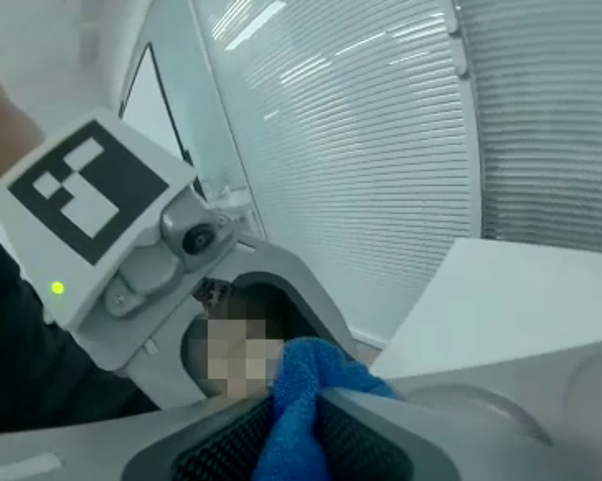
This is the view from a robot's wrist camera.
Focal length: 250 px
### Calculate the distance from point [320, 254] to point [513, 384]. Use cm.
roughly 107.5 centimeters

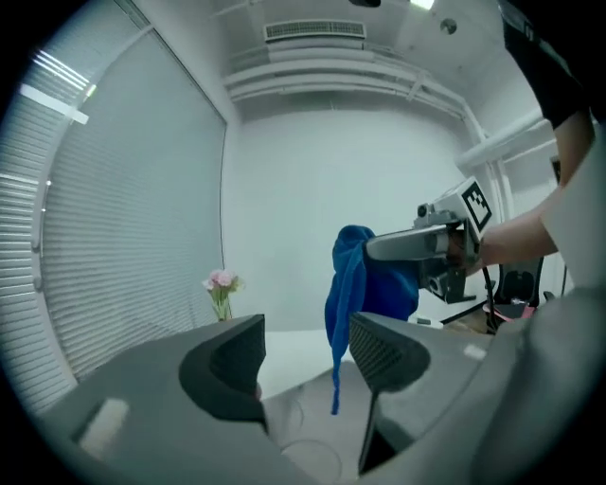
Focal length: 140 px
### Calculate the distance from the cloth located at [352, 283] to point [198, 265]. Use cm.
roughly 94.3 centimeters

